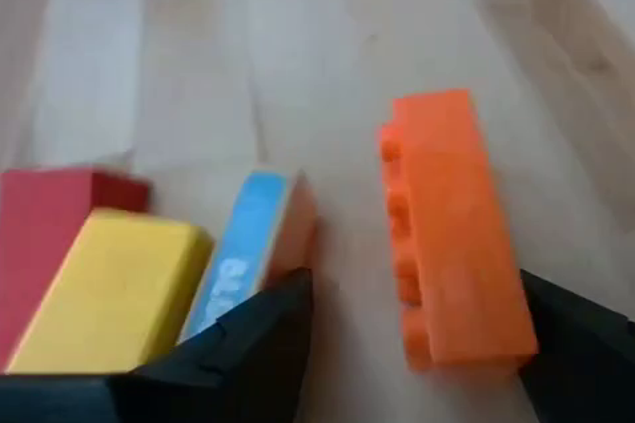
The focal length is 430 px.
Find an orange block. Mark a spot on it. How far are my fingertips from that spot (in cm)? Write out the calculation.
Where the fingertips would meet: at (404, 289), depth ≈ 11.0 cm
Orange block: at (453, 230), depth ≈ 9.1 cm
Forward = object depth - fingertip depth = 9.1 - 11.0 = -1.9 cm
Right of the fingertips ≈ 0.9 cm
Down from the fingertips ≈ -1.5 cm
Distance = sqrt(forward^2 + right^2 + down^2) = sqrt((-1.9)^2 + 0.9^2 + (-1.5)^2) = 2.6 cm
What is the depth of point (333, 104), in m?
0.151
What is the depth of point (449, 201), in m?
0.094
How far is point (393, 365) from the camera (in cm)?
10.8
